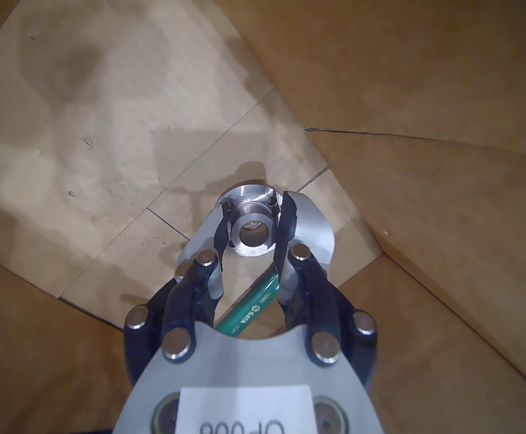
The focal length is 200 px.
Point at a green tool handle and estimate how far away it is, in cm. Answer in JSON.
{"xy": [261, 294], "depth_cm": 16.4}
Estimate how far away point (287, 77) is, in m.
0.090
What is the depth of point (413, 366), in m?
0.118
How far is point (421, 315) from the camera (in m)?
0.132
